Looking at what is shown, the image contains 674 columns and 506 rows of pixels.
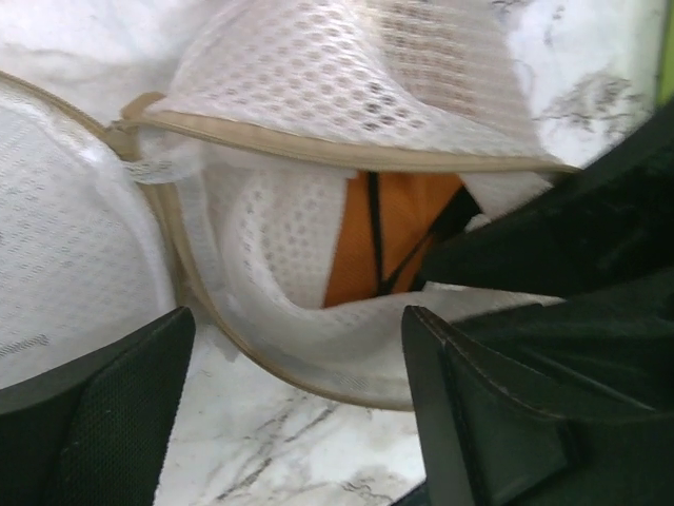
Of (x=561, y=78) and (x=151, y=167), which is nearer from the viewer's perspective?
(x=151, y=167)

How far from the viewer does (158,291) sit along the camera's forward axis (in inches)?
7.18

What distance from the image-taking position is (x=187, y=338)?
0.464ft

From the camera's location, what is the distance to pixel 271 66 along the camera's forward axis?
12.8 cm

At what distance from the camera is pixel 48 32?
6.15 inches

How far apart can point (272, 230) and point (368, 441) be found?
160mm

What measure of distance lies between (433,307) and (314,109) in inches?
3.39

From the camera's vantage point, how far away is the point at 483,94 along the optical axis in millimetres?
156

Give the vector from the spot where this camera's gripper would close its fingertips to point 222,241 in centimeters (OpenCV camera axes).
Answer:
(-2.4, -2.4, 0.0)

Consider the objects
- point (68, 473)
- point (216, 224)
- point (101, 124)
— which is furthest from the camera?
point (101, 124)

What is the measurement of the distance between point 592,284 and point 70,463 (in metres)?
0.174

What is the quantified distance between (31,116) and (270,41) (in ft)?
0.303

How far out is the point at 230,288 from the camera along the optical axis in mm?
156

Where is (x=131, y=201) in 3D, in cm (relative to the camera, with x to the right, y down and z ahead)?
(-7.7, -1.9, 16.7)

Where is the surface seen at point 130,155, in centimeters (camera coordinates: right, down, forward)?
(-7.4, -3.5, 16.1)

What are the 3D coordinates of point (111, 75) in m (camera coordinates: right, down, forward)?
(-0.085, -0.067, 0.168)

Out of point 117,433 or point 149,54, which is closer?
point 117,433

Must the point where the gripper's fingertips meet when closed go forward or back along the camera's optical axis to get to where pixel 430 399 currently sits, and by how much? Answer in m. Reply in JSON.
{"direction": "back", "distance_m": 0.032}

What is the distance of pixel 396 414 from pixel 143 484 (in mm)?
183

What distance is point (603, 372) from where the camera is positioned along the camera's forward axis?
0.135m

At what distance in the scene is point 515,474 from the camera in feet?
0.226

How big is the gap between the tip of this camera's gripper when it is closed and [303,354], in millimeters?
24

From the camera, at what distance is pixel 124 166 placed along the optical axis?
161 millimetres

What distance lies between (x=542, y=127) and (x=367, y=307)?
0.224 metres

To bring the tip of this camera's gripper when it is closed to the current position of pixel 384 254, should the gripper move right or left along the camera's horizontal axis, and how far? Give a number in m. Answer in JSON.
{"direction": "right", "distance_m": 0.032}

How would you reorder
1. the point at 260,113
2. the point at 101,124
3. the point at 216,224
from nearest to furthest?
the point at 260,113
the point at 216,224
the point at 101,124

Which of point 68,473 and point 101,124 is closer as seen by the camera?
point 68,473
